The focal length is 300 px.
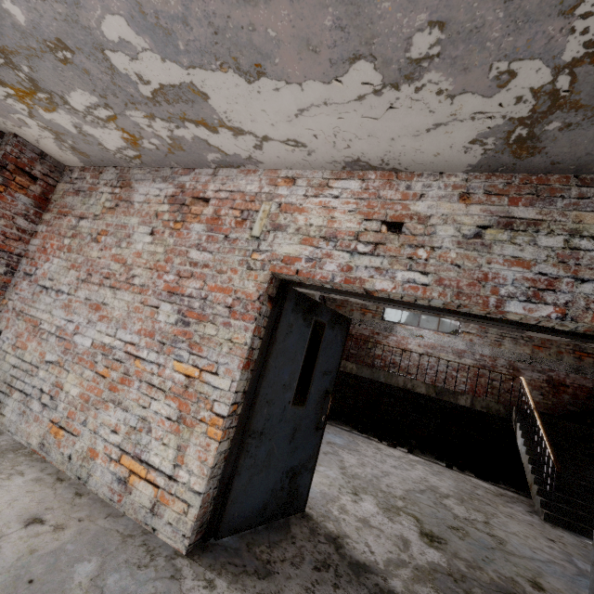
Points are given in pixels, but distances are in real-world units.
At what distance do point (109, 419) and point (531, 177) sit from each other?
3.90m

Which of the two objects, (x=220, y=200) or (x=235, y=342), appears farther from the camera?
(x=220, y=200)

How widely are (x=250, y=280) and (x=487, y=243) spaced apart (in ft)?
5.95

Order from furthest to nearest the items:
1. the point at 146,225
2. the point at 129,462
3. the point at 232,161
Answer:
the point at 146,225 → the point at 232,161 → the point at 129,462

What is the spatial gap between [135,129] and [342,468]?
17.8 ft

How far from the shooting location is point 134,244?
322 cm

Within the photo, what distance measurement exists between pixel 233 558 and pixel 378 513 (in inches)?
84.9

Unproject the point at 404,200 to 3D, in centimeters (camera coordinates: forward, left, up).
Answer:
(231, -83, 75)

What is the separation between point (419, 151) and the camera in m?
2.14

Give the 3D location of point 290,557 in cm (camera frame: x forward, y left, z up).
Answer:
(244, 5, -214)

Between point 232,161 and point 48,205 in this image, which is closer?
point 232,161

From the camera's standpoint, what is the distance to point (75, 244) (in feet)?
11.7

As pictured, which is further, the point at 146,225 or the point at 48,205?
the point at 48,205

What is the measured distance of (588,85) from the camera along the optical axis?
1.44m

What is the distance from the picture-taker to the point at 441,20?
1.35 meters

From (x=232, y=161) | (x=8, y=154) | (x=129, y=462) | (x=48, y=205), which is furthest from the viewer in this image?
(x=48, y=205)

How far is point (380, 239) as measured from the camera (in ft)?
7.51

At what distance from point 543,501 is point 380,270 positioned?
20.8 ft

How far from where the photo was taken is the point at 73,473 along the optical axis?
2.67 m

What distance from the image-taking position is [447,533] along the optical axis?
366 centimetres

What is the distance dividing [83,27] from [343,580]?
4349 mm

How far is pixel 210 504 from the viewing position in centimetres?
233

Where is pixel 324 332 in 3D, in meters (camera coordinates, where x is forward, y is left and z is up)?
(3.22, -0.30, -0.39)
